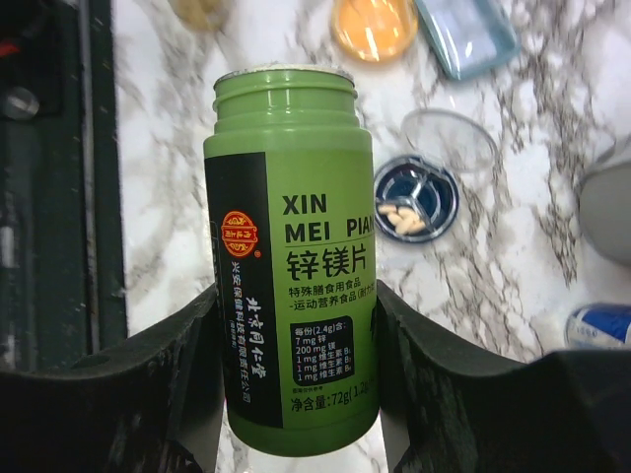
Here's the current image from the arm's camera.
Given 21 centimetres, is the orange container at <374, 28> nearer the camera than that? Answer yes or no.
no

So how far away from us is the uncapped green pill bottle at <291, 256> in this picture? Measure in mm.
roughly 95 millimetres

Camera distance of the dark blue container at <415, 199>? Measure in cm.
roughly 32.6 centimetres

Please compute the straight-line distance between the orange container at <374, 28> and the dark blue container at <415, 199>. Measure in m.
roughly 0.158 metres

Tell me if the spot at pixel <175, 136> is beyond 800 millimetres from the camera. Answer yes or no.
no

